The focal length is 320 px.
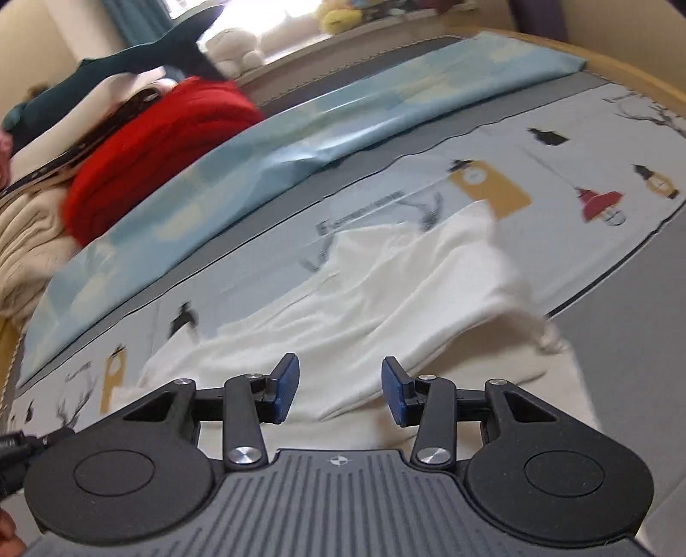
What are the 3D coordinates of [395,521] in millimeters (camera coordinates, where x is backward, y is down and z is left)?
(-41, 37, -9)

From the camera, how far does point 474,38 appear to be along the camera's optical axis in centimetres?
63.2

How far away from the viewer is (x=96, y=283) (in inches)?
23.51

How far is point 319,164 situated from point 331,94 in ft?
0.880

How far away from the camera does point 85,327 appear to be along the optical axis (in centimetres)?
54.6

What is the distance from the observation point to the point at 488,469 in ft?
0.164

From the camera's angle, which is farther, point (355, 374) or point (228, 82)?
point (228, 82)

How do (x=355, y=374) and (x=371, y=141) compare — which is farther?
(x=371, y=141)

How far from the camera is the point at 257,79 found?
94.7 cm

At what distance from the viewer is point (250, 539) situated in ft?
0.119

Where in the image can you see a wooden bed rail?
[643,81]

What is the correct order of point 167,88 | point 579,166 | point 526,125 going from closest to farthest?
point 579,166, point 526,125, point 167,88

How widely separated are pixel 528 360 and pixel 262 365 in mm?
255

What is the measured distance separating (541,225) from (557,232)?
2.1cm

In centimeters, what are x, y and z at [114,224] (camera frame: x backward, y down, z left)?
(-65.3, -16.0, 56.7)

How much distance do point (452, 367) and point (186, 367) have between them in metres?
0.308

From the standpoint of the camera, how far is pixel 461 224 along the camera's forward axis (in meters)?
0.283

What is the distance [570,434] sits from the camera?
0.054 m
